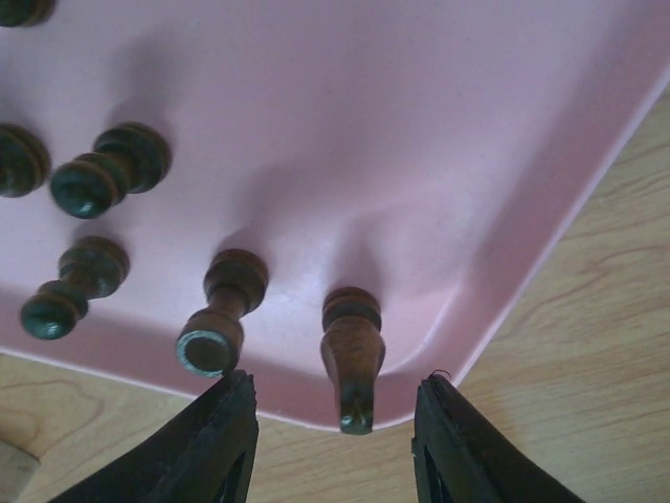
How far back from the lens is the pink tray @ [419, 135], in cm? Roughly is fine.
9 centimeters
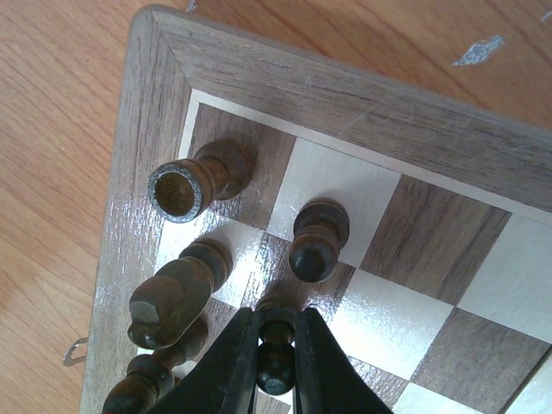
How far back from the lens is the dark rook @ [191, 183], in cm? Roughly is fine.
7 centimeters
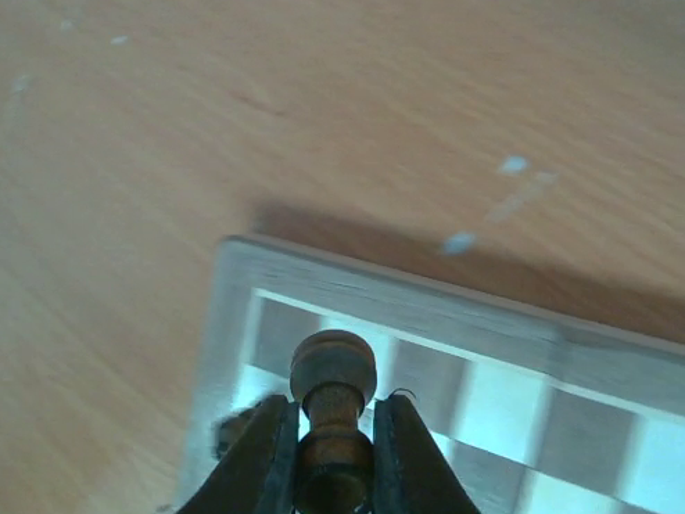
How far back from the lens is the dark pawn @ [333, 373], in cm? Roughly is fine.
10 centimeters
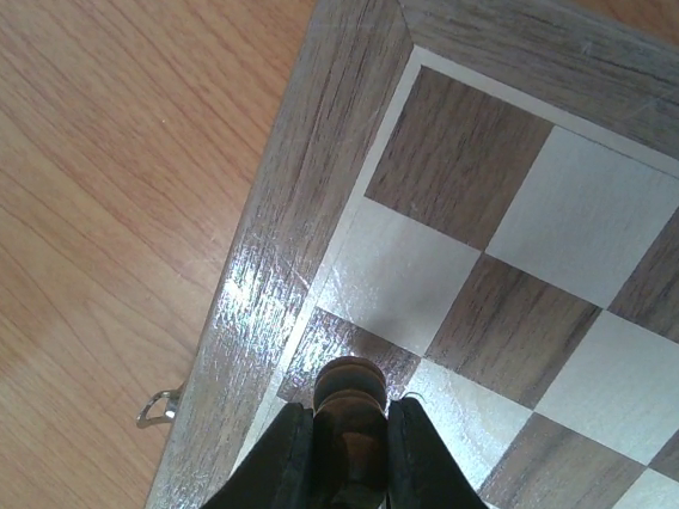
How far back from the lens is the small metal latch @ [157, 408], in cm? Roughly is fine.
15 centimeters
